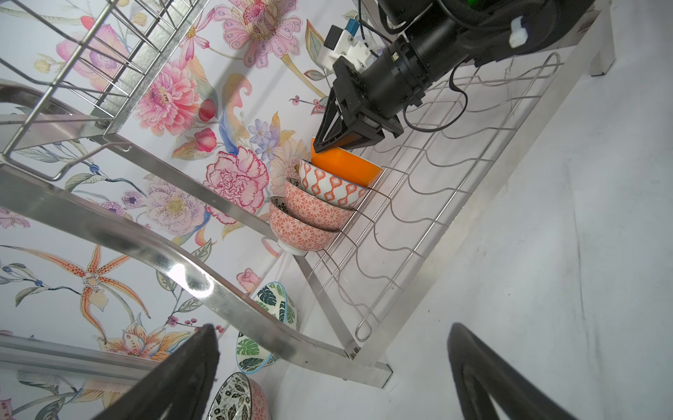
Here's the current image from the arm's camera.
At what distance from the camera does point (x=542, y=181) appear? A rough figure will do.
approximately 9 inches
From the camera, how far is point (x=604, y=340)? A rough figure will do.
approximately 6 inches
How much distance separates the camera from the orange bowl at (x=345, y=169)? A rough figure will do.
approximately 12 inches
How far away does point (x=543, y=314) sit from the point where this was shot? A rough figure will do.
approximately 7 inches
Is point (x=116, y=286) less than 35 inches from the camera?
yes
Find the real distance, not the image one, between point (x=542, y=181) and point (x=604, y=340). A rough figure will do.
approximately 5 inches
Tell me if point (x=285, y=270) is farther away than point (x=447, y=288).
yes
